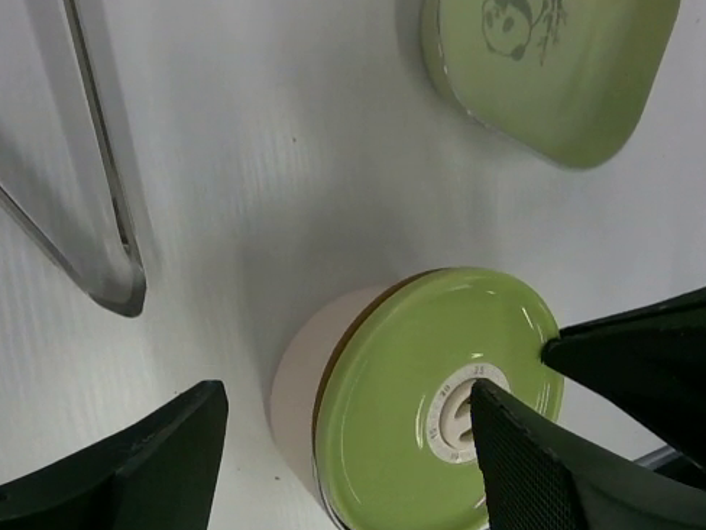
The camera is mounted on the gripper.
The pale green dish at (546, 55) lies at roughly 0.31 m from the camera.
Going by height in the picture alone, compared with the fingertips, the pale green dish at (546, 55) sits higher.
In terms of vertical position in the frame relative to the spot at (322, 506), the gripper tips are further up.
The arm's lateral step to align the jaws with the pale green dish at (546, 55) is 0.11 m right.
